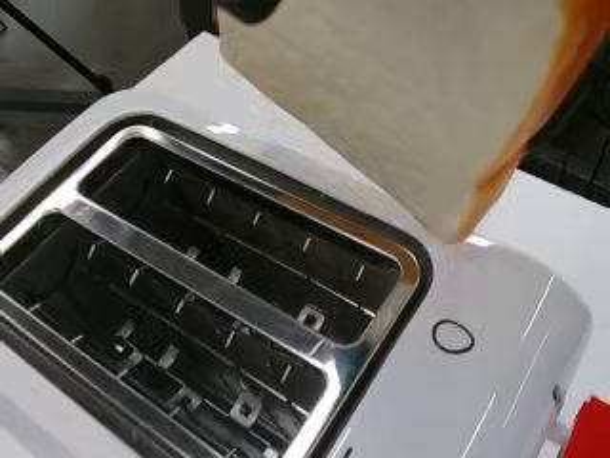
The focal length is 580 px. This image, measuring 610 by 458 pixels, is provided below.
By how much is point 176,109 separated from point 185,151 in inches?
0.93

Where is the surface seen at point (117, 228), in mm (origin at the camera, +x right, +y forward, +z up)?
(-74, 226, 0)

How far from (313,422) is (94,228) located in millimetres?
117

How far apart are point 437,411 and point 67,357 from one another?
0.401ft

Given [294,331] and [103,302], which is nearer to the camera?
[294,331]

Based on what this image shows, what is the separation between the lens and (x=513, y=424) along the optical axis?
6.59 inches

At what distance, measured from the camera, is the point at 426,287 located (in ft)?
0.638

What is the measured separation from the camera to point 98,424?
0.601ft

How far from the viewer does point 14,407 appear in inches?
7.50

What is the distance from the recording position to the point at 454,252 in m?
0.200

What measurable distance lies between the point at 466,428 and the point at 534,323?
4.1 cm

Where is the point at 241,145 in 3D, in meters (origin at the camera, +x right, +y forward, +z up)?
(-0.028, 0.245, 0.035)

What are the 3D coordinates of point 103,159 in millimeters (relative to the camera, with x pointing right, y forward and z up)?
(-85, 243, 29)

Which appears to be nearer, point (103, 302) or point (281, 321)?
point (281, 321)

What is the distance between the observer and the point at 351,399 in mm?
176

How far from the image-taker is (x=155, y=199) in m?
0.266

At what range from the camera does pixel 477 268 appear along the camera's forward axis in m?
0.195

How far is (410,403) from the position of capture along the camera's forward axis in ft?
0.568

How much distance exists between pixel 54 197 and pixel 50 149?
25 mm

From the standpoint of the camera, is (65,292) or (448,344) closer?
(448,344)
